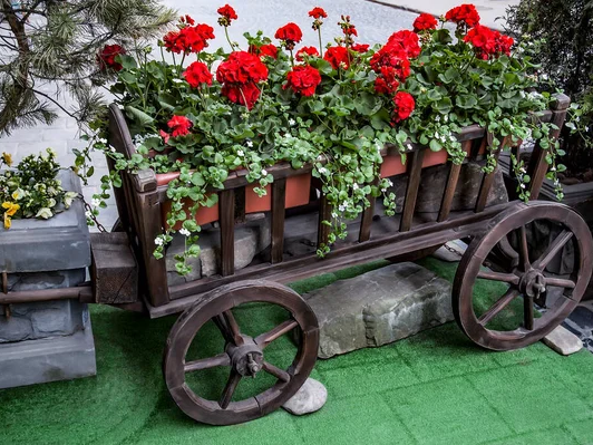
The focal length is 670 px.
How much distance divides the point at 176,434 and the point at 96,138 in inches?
44.6

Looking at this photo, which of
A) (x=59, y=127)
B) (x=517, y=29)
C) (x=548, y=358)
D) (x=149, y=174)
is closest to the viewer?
(x=149, y=174)

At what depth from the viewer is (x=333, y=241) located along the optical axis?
7.68 ft

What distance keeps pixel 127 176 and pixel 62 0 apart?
2.31 ft

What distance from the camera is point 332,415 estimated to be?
2.57 m

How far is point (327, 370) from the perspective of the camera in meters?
2.78

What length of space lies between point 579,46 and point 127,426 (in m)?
2.62

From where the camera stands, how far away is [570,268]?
3.19 meters

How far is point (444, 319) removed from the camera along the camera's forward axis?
302 centimetres

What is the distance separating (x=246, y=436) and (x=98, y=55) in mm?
1465

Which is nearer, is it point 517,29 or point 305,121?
point 305,121

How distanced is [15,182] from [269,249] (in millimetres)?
995

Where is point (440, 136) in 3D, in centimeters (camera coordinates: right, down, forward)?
(51, -30, 236)

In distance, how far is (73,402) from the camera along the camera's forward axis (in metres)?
2.56

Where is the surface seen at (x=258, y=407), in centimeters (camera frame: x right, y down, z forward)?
(-14, 69, 247)

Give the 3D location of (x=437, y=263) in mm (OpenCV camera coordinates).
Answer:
(746, 218, 3516)

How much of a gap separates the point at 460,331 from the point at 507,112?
1051mm

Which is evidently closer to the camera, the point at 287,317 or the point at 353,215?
the point at 353,215

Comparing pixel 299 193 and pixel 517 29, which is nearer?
pixel 299 193

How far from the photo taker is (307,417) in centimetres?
255

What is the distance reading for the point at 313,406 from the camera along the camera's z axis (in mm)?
2568

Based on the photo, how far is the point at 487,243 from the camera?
2.60 metres

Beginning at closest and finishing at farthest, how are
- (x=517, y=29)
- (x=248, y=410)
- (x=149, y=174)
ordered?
(x=149, y=174)
(x=248, y=410)
(x=517, y=29)
